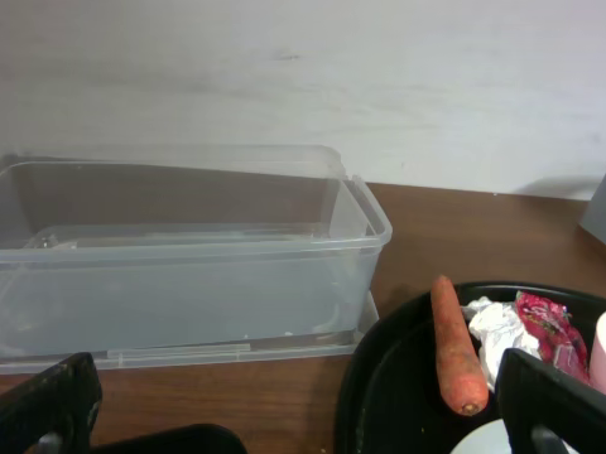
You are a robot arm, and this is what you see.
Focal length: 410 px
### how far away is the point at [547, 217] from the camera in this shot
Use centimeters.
About 57.8 centimeters.

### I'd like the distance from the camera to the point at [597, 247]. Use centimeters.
About 51.4 centimeters.

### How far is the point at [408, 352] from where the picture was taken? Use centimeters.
About 32.6 centimeters.

